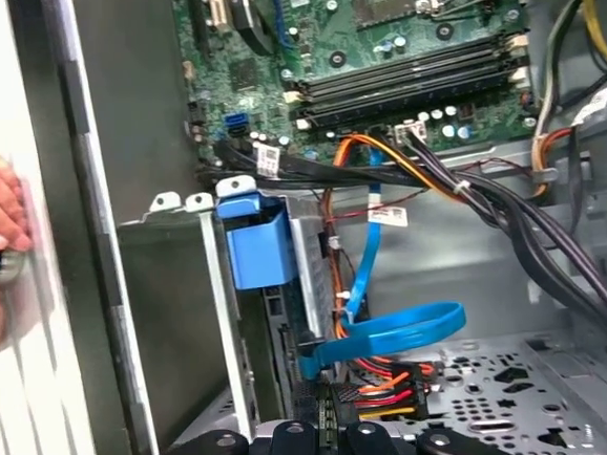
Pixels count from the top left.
Do you think the spot at (81, 393) or the spot at (407, 113) is closer to the camera? -> the spot at (81, 393)
How far from the camera would you say the spot at (226, 101) is (centimeters)? -> 32.5 centimeters
Estimate the distance between the camera and the spot at (153, 296). Answer in centimeters. -> 23.5 centimeters
At what distance from the camera does the spot at (193, 407) appear (centimeters)? -> 24.5 centimeters
How far into the scene is the spot at (29, 31), counting from the camera (centimeters)? -> 17.6 centimeters
If I'm looking through this camera, how far away is the spot at (178, 247) (centimeters)? -> 27.8 centimeters
Give the 3D distance separating the spot at (153, 296) and the spot at (193, 407). Answer in centimeters. -> 7.2 centimeters
